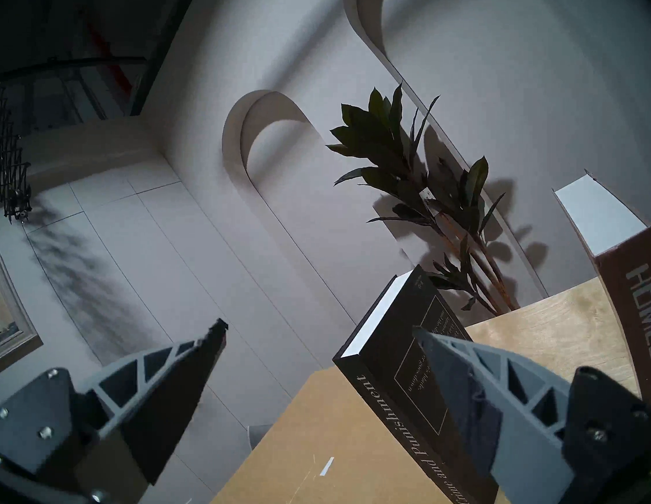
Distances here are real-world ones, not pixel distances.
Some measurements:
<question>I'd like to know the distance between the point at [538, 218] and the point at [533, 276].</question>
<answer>The distance separating the point at [538, 218] and the point at [533, 276] is roughly 1.0 feet.</answer>
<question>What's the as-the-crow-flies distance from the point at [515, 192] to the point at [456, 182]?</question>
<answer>Between the point at [515, 192] and the point at [456, 182], the distance is 1.2 feet.</answer>
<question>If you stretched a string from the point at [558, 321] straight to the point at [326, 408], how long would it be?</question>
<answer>The estimated distance from the point at [326, 408] to the point at [558, 321] is 1.9 feet.</answer>
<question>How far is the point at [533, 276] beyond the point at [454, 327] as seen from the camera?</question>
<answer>From the viewpoint, the point at [533, 276] is farther than the point at [454, 327] by approximately 3.2 feet.</answer>
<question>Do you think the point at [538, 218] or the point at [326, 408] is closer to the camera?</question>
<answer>Of the point at [538, 218] and the point at [326, 408], nearest the camera position is the point at [326, 408].</answer>
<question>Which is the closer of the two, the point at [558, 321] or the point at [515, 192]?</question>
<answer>Of the point at [558, 321] and the point at [515, 192], the one in front from the camera's view is the point at [558, 321].</answer>
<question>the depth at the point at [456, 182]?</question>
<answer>In this image, the depth of the point at [456, 182] is roughly 4.2 feet.</answer>
